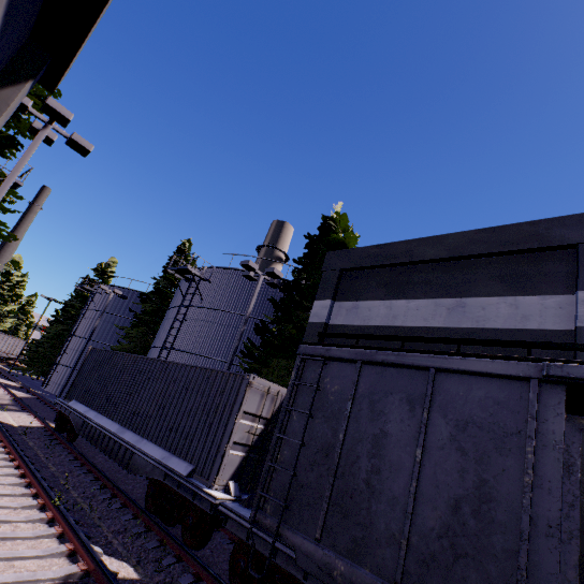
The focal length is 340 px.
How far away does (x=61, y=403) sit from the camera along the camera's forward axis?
50.9 ft

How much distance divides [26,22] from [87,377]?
12676 millimetres

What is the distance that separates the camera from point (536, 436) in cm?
396

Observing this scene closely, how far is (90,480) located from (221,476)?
5.86 meters

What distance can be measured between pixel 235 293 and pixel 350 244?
8143 millimetres

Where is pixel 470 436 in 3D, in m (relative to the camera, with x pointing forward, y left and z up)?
(4.41, -2.42, -1.95)

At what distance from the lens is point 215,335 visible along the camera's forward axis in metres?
21.7

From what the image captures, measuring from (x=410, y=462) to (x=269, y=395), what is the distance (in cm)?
466

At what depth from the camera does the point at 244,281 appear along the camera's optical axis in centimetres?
2291

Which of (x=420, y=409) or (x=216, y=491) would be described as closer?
(x=420, y=409)

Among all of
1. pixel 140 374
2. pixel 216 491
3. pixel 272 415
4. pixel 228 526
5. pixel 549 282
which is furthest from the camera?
pixel 140 374

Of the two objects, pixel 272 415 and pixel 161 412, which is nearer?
pixel 272 415

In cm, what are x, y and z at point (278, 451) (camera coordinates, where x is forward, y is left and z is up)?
(630, 24, -301)

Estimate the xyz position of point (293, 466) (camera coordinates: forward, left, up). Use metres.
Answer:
(5.77, -0.04, -3.02)

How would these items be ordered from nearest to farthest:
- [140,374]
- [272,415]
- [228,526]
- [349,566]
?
[349,566] → [228,526] → [272,415] → [140,374]

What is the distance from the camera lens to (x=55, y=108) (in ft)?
34.7

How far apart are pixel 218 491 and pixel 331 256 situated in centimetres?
1056

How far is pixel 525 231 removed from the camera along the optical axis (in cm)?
1021

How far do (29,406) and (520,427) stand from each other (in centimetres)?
2429

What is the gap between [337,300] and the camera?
1430cm

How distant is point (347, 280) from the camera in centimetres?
1446

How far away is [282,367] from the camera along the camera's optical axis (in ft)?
53.6

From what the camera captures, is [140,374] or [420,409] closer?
[420,409]
